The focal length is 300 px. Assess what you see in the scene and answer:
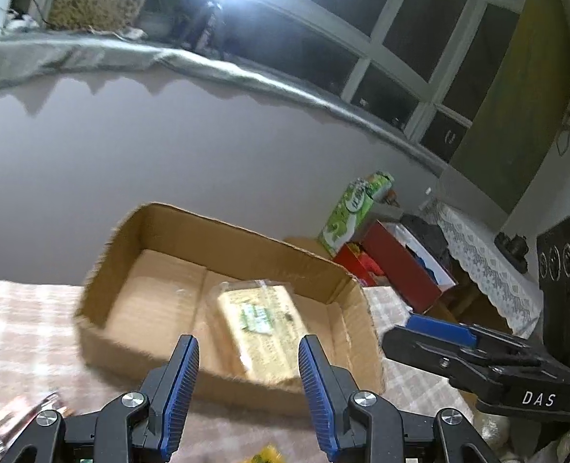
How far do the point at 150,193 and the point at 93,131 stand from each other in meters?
0.205

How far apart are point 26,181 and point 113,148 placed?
0.703ft

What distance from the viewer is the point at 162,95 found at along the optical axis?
0.522 meters

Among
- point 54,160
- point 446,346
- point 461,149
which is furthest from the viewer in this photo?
point 461,149

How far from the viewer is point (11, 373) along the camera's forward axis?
0.451 ft

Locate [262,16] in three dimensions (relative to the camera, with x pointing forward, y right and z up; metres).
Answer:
(1.119, -0.067, 1.002)

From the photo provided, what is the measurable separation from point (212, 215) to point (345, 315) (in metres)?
0.524

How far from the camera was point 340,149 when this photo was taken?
2.719 ft

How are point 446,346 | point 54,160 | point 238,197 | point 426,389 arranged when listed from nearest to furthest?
point 446,346, point 426,389, point 54,160, point 238,197

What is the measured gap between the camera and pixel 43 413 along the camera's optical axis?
0.051 meters

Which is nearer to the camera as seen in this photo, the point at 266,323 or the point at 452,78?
the point at 266,323

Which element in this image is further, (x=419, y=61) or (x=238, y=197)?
(x=419, y=61)

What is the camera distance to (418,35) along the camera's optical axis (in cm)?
149.0

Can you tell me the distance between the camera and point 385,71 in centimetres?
158.7

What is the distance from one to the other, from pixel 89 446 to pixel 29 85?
2.045ft

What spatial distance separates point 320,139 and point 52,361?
75.5cm

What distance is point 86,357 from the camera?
6.85 inches

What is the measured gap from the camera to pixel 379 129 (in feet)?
2.806

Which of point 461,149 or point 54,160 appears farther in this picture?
point 461,149

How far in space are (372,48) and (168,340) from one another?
1.787 meters

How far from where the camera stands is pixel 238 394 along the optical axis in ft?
0.641

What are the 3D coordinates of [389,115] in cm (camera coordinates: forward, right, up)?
(185.4, 72.9, 80.2)

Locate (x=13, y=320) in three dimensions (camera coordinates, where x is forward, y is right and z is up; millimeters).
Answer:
(170, -235, -71)
